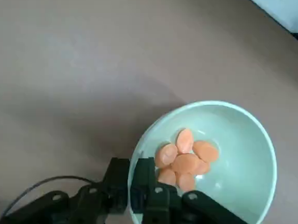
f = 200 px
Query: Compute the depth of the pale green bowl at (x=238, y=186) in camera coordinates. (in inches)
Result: I'd estimate 6.9 inches.
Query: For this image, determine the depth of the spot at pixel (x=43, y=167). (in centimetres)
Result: Looks like 18.7 centimetres.
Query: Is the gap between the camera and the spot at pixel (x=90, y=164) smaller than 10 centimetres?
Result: no
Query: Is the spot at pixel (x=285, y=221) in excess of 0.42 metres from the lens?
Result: no
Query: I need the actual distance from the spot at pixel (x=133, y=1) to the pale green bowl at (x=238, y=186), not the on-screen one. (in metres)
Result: That's roughly 0.199 metres.
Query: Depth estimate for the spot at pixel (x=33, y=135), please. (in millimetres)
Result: That's 185 millimetres.
